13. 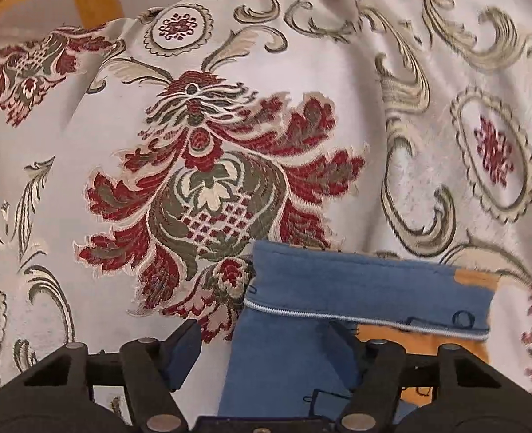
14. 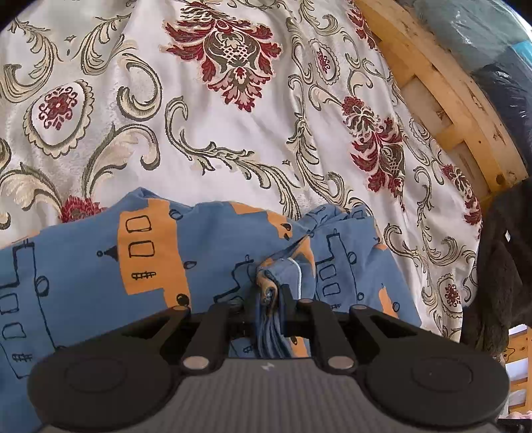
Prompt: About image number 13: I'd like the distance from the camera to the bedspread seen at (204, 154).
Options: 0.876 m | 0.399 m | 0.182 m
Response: 0.182 m

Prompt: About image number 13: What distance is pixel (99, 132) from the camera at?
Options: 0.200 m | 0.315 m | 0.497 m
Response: 0.200 m

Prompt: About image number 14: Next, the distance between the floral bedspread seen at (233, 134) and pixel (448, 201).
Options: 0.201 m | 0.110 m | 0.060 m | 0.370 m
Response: 0.370 m

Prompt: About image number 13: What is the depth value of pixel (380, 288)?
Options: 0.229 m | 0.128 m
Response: 0.128 m

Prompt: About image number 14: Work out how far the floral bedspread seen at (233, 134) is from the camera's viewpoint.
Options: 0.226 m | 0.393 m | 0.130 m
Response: 0.226 m

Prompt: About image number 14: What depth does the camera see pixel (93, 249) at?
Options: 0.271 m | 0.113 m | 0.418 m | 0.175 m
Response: 0.113 m

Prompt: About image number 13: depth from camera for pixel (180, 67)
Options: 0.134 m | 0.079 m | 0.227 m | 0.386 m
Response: 0.227 m

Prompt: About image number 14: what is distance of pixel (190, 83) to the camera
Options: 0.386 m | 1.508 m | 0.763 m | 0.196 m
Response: 0.196 m

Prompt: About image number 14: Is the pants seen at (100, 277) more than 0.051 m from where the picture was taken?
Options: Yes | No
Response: Yes

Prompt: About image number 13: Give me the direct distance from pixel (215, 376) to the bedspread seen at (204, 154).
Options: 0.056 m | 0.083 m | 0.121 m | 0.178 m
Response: 0.121 m

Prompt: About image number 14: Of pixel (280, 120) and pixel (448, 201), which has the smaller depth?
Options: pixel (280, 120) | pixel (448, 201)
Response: pixel (280, 120)

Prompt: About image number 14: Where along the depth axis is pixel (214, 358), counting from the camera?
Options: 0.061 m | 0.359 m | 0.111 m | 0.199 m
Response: 0.061 m

